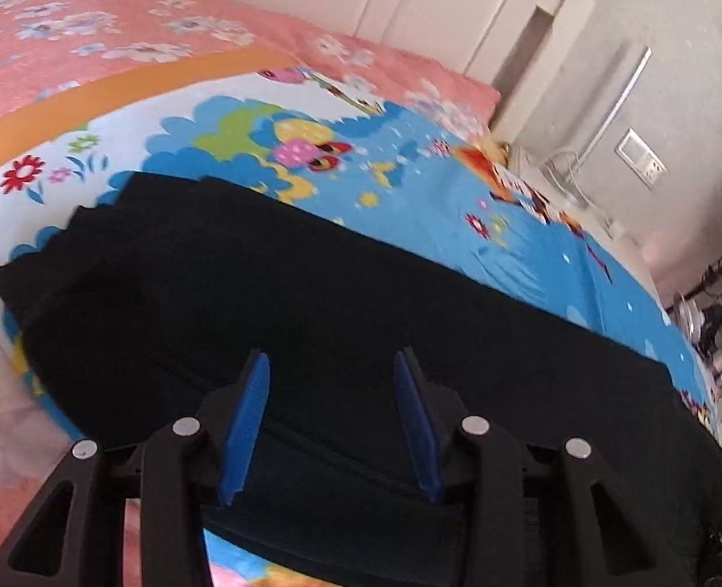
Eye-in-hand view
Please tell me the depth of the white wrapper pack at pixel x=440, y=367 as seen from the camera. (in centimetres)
Not in frame
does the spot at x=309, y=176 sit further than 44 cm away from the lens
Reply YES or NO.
NO
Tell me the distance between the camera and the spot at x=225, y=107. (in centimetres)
33.8
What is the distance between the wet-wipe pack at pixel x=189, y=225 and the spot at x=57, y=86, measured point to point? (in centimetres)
Not in view
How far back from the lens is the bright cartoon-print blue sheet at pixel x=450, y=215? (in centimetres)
36.2
